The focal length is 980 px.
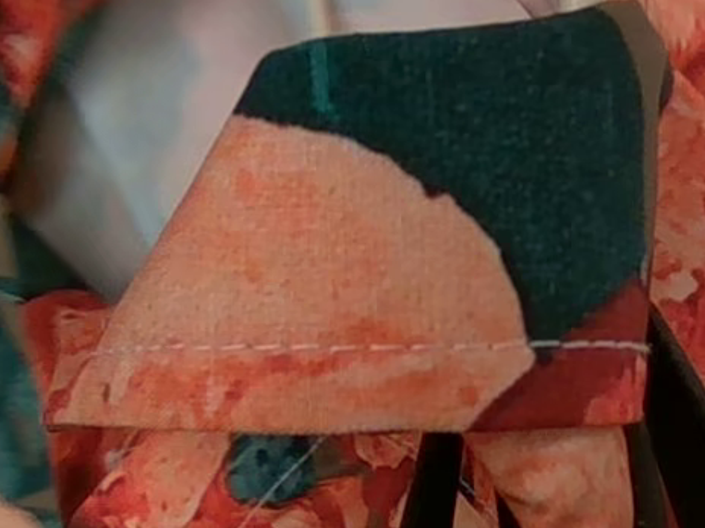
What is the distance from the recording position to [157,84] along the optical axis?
10.42 inches

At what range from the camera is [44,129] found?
0.892 ft

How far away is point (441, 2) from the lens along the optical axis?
0.22 metres

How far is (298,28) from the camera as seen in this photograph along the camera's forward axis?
238mm

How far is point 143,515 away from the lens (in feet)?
0.56

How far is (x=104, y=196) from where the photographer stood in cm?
27.0

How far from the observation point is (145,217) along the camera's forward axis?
26.8 centimetres

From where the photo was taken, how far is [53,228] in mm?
273
